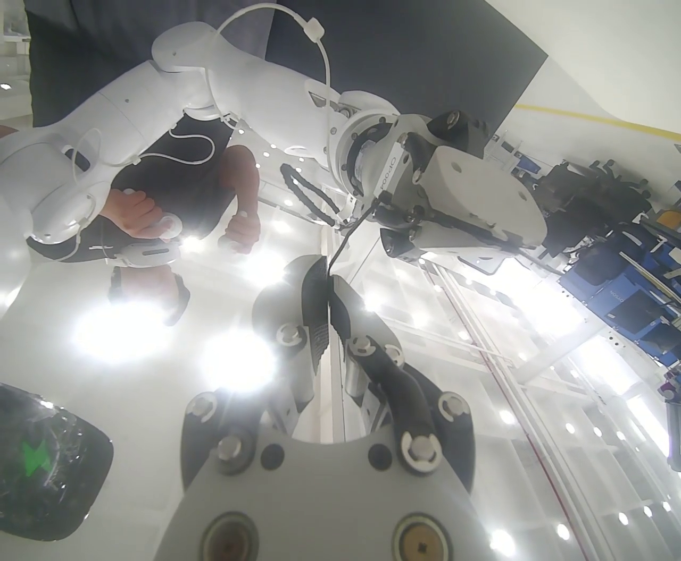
So which is further, pixel column 208, row 90 or pixel column 436, row 269? -> pixel column 436, row 269
When you look at this picture and think about how far things are from the camera, which would you say is nearer, pixel column 293, row 33 or pixel column 260, row 82? -> pixel column 260, row 82
Camera distance of pixel column 96, row 268? -> about 286cm
Can you tell how far pixel column 75, row 173 is from the camera? -> about 29cm
Pixel column 81, row 122 is how far from the camera? -> about 29cm
How far is pixel column 260, row 82 from pixel column 436, row 269? -> about 658cm
